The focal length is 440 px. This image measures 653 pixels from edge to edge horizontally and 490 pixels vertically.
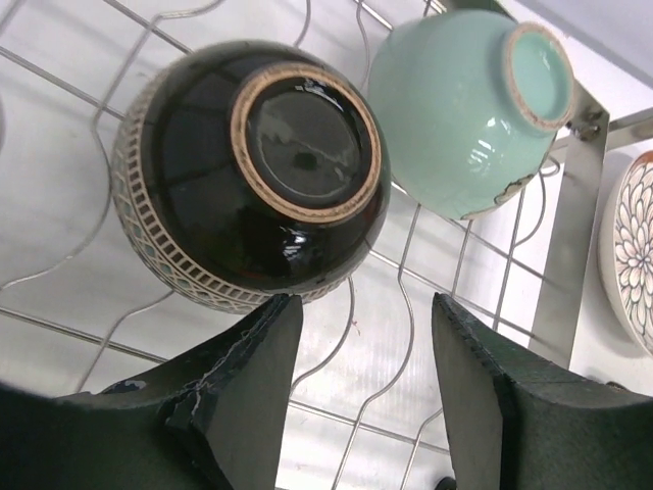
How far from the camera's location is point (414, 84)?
0.207 m

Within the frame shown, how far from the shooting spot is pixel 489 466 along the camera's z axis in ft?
0.246

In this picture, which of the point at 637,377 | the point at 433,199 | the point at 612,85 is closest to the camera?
the point at 433,199

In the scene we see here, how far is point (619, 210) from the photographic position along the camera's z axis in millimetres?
399

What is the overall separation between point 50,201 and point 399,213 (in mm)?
191

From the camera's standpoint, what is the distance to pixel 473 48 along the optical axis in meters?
0.194

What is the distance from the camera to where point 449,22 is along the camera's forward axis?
0.202 meters

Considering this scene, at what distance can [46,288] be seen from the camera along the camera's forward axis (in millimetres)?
201

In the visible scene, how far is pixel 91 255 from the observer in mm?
209

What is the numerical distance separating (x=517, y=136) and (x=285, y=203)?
121 millimetres

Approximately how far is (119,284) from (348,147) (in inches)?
5.07

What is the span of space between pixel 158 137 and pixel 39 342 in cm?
11.7

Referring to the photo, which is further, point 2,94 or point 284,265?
point 2,94

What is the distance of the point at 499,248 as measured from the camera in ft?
1.093

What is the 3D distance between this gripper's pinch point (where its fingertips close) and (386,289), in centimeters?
13.3

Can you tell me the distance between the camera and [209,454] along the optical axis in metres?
0.069

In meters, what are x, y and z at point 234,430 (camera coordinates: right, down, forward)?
(-0.017, 0.034, 0.082)

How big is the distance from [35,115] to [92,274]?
75 millimetres

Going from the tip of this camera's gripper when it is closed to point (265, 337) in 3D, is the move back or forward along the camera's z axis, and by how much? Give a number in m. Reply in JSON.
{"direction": "back", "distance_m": 0.043}

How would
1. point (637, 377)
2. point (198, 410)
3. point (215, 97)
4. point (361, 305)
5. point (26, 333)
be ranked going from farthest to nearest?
point (637, 377), point (361, 305), point (26, 333), point (215, 97), point (198, 410)

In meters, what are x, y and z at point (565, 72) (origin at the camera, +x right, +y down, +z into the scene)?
(0.112, -0.081, 0.198)

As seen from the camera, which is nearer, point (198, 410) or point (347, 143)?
point (198, 410)

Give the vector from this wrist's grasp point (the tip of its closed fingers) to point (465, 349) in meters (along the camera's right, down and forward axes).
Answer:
(0.018, 0.002, -0.053)

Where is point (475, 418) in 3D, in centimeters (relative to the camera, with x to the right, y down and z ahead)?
(3.0, 3.5, 8.5)

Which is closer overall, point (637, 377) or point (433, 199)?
point (433, 199)

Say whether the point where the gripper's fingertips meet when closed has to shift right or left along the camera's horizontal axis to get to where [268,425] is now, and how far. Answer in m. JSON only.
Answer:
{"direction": "left", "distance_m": 0.027}

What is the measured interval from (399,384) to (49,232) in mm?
201
